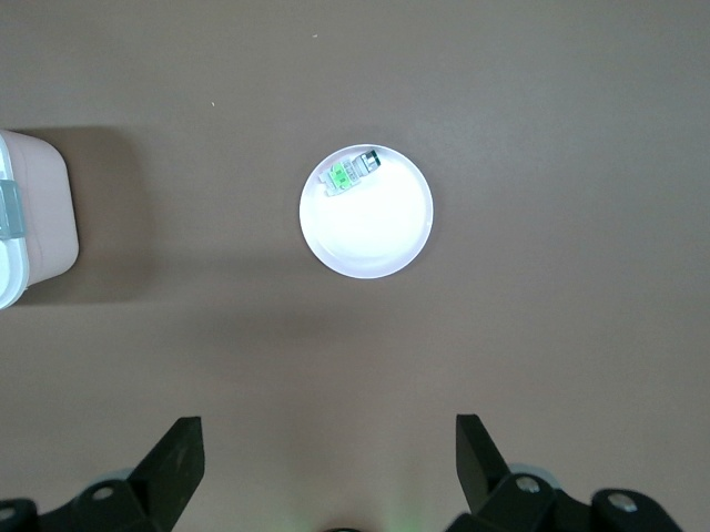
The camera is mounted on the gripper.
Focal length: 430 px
Measure the width of the pink plate from the image. (in cm) Roughly is fine. Answer in a sentence.
Answer: The real-world width of the pink plate is close to 19 cm.
Distance of the white box from the lens (cm)? Roughly is fine. Answer in a sentence.
Answer: The white box has a depth from the camera of 53 cm.
I'm wondering how far the white box @ [33, 211] is from the pink plate @ [377, 238]. (in cm) Roughly is fine. Answer in a sentence.
Answer: The direct distance between the pink plate and the white box works out to 44 cm.
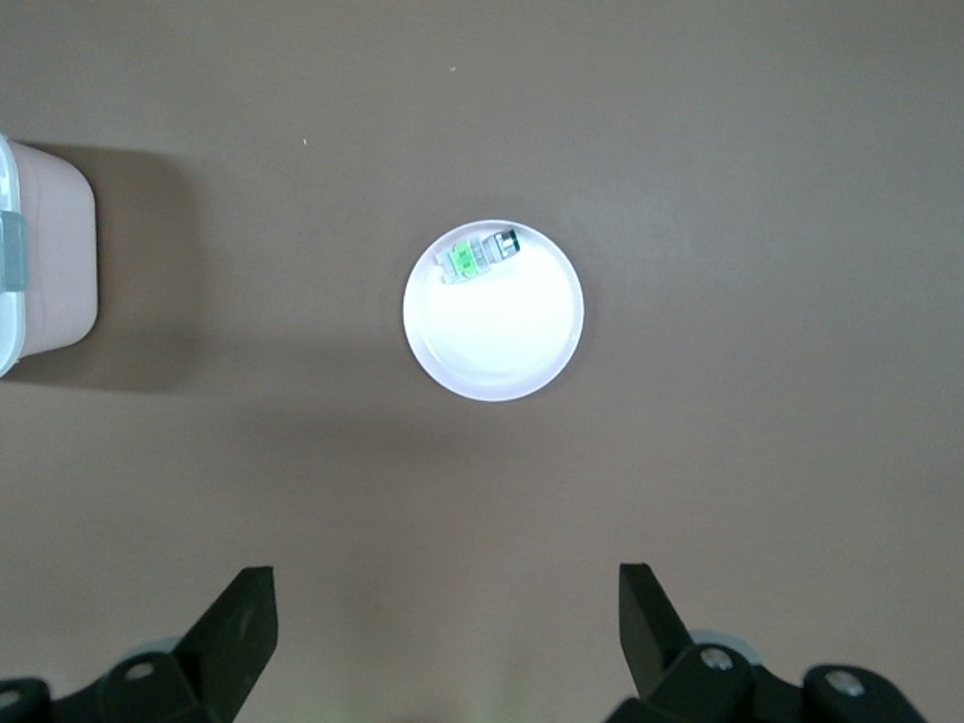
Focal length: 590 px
Distance of the pink plate from the lens (cm)? Roughly is fine. Answer in a sentence.
Answer: The pink plate has a depth from the camera of 62 cm.
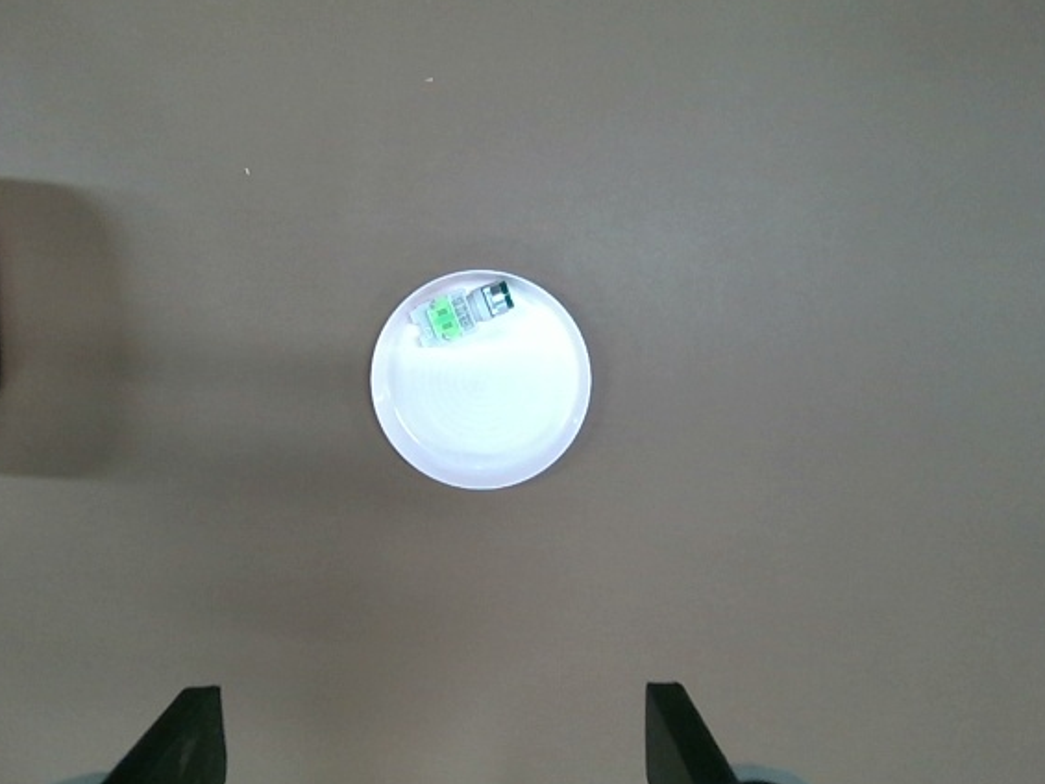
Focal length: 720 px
Distance of the pink plate from the lens (cm)? Roughly is fine. Answer in a sentence.
Answer: The pink plate has a depth from the camera of 62 cm.
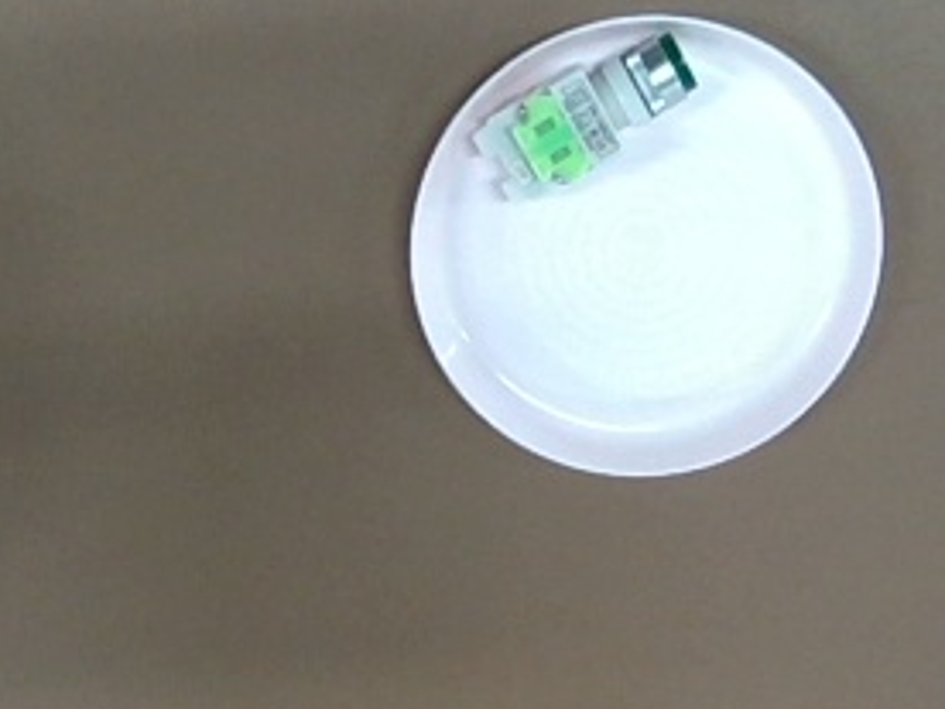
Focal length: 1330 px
Distance of the pink plate from the lens (cm)? Roughly is fine. Answer in a sentence.
Answer: The pink plate has a depth from the camera of 54 cm.
